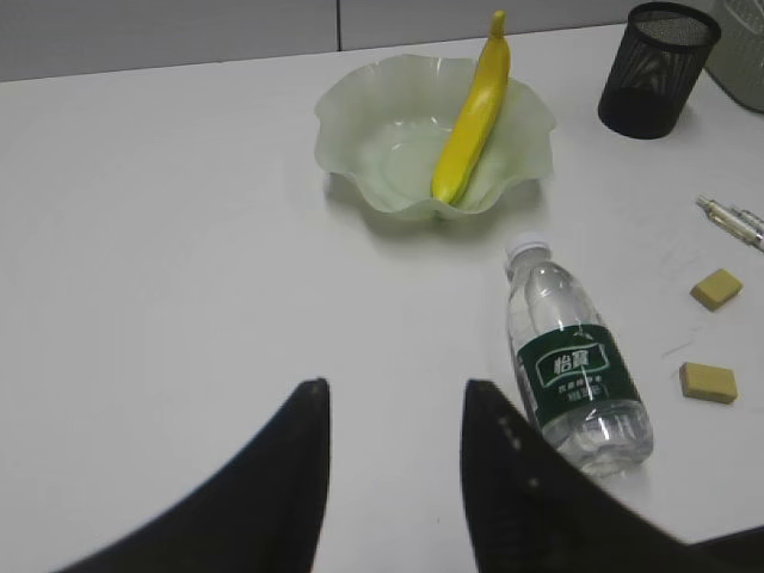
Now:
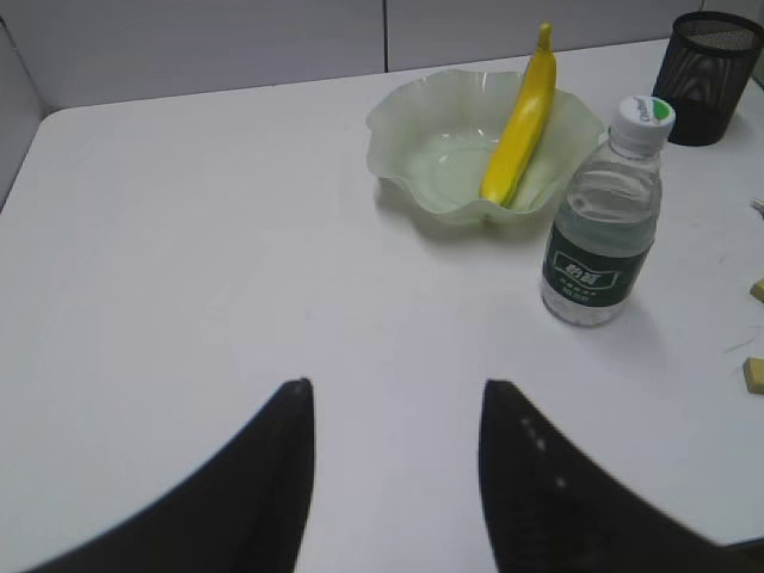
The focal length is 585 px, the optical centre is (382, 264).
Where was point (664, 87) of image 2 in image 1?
[618, 78]
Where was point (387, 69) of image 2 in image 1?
[340, 48]
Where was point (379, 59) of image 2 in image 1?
[331, 37]
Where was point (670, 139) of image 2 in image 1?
[622, 132]
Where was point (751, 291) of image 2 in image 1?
[691, 292]
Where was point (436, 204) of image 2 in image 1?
[387, 198]
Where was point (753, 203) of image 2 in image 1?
[699, 200]
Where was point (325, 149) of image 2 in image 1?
[272, 135]
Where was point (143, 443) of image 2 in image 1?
[76, 458]
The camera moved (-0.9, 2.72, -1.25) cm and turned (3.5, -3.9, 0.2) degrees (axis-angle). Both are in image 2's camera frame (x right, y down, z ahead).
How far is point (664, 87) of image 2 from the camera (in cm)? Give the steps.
In image 1: (618, 78)
Lens distortion: small
Without the rotation = (618, 78) rotated by (-3.5, 3.9, -0.2) degrees = (660, 111)
Shift in y = 111 − 87 = 24 px
Pixels from centre = 111 − 264 = -153 px
Depth = (focal length × move down − pixels from centre × move ahead) / shift = (585 × 2.72 − (-153) × (-1.25)) / 24 = (1591.2 − 191.25) / 24 = 1399.95 / 24 = 58.3 cm
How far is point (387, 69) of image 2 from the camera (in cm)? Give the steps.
In image 1: (340, 48)
Lens distortion: small
Without the rotation = (340, 48) rotated by (-3.5, 3.9, -0.2) degrees = (380, 88)
Shift in y = 88 − 69 = 19 px
Pixels from centre = 88 − 264 = -176 px
Depth = (focal length × move down − pixels from centre × move ahead) / shift = (585 × 2.72 − (-176) × (-1.25)) / 19 = (1591.2 − 220) / 19 = 1371.2 / 19 = 72.2 cm
